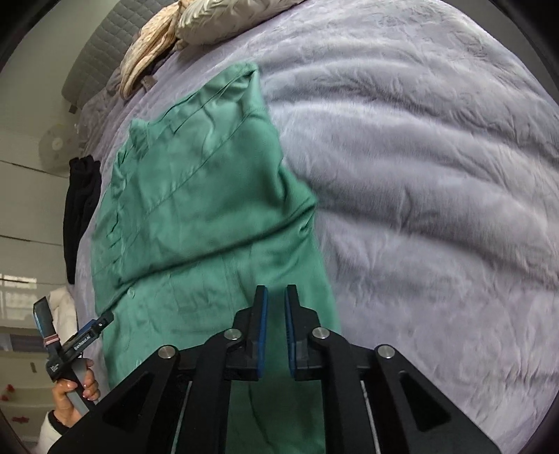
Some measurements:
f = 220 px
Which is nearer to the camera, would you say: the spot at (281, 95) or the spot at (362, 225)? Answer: The spot at (362, 225), by the look of it.
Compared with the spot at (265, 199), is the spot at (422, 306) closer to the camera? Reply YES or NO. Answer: YES
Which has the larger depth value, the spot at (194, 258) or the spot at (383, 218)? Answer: The spot at (194, 258) is more distant.
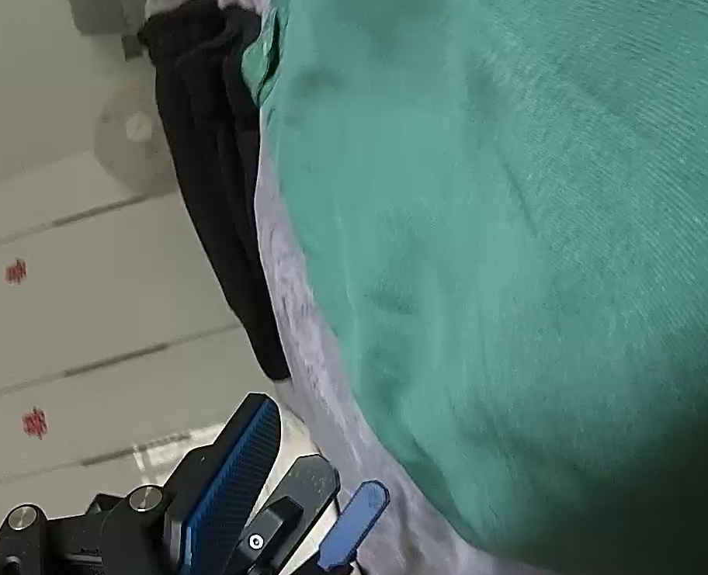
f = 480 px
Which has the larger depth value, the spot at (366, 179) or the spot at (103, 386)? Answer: The spot at (103, 386) is more distant.
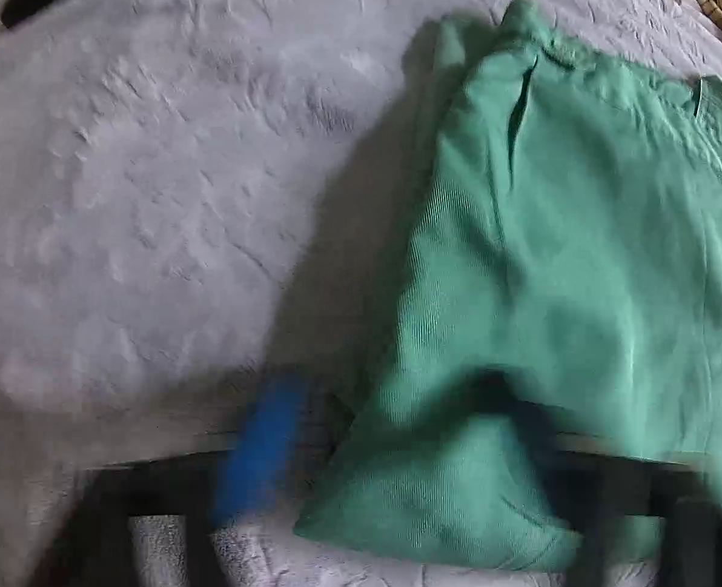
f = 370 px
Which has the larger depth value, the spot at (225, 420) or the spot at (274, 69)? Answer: The spot at (274, 69) is more distant.
